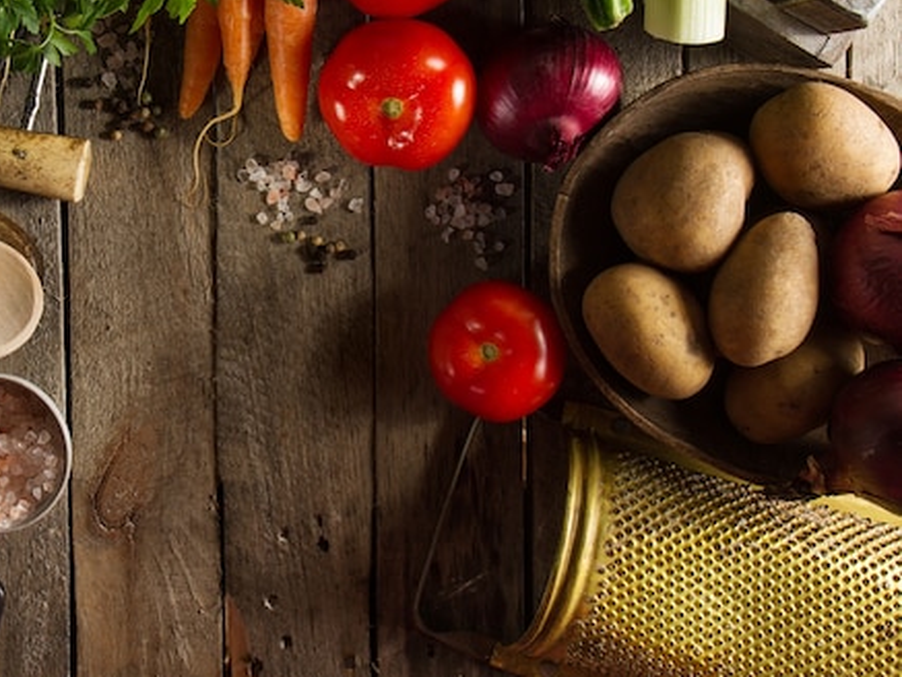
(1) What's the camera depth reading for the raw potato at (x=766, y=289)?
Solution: 84.3 cm.
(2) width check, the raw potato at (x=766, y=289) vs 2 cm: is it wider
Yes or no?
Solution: Yes.
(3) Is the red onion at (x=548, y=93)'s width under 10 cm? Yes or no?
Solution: Yes.
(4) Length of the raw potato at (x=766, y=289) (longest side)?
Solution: 6.9 cm.
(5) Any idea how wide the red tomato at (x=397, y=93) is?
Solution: 7.0 cm.
